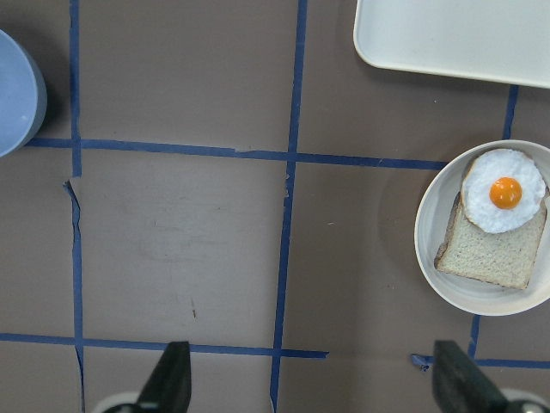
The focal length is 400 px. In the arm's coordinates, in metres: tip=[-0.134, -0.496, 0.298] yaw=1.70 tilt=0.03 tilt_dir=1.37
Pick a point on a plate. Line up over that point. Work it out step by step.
Plate: at (478, 297)
Where the gripper would land: (283, 226)
Offset right in the picture ≈ 0.224 m
Offset up in the picture ≈ -0.088 m
Picture right, in the arm's axes = (cos(yaw), sin(yaw)) = (cos(1.70), sin(1.70)) = (-0.129, 0.992)
Picture up, in the arm's axes = (-sin(yaw), cos(yaw)) = (-0.992, -0.129)
Move = offset right × picture right + offset up × picture up = 0.224 × (-0.129, 0.992) + (-0.088) × (-0.992, -0.129) = (0.058, 0.234) m
Goal = tip + move = (-0.134, -0.496) + (0.058, 0.234) = (-0.076, -0.262) m
Length of the move = √(0.058² + 0.234²) = 0.241 m
Lined up to begin with (within 0.02 m)? 0.241 ≥ 0.02, so no
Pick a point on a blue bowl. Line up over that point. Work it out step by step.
Blue bowl: at (23, 99)
Where the gripper would land: (283, 226)
Offset right in the picture ≈ -0.275 m
Offset up in the picture ≈ 0.147 m
Picture right, in the arm's axes = (cos(yaw), sin(yaw)) = (cos(1.70), sin(1.70)) = (-0.129, 0.992)
Picture up, in the arm's axes = (-sin(yaw), cos(yaw)) = (-0.992, -0.129)
Move = offset right × picture right + offset up × picture up = -0.275 × (-0.129, 0.992) + 0.147 × (-0.992, -0.129) = (-0.110, -0.292) m
Goal = tip + move = (-0.134, -0.496) + (-0.110, -0.292) = (-0.244, -0.788) m
Length of the move = √((-0.110)² + (-0.292)²) = 0.312 m
Lined up to begin with (within 0.02 m)? 0.312 ≥ 0.02, so no
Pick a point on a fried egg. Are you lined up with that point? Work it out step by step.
Fried egg: at (503, 184)
Where the gripper would land: (283, 226)
Offset right in the picture ≈ 0.233 m
Offset up in the picture ≈ 0.045 m
Picture right, in the arm's axes = (cos(yaw), sin(yaw)) = (cos(1.70), sin(1.70)) = (-0.129, 0.992)
Picture up, in the arm's axes = (-sin(yaw), cos(yaw)) = (-0.992, -0.129)
Move = offset right × picture right + offset up × picture up = 0.233 × (-0.129, 0.992) + 0.045 × (-0.992, -0.129) = (-0.075, 0.225) m
Goal = tip + move = (-0.134, -0.496) + (-0.075, 0.225) = (-0.209, -0.271) m
Length of the move = √((-0.075)² + 0.225²) = 0.237 m
Lined up (within 0.02 m)? 0.237 ≥ 0.02, so no
